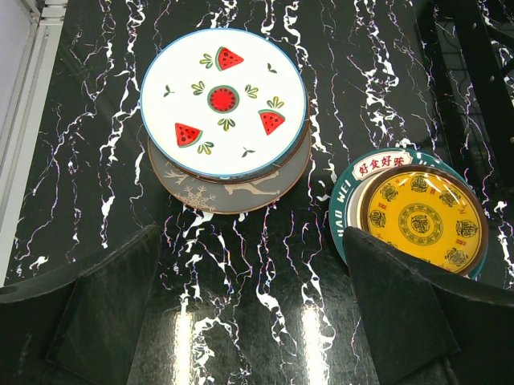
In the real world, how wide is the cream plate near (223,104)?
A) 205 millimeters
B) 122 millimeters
A
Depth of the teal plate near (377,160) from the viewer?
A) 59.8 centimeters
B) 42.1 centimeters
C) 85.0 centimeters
B
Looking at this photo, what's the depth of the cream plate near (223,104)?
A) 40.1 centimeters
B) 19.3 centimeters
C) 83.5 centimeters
A
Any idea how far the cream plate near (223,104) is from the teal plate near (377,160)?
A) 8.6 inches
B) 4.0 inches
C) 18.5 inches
A
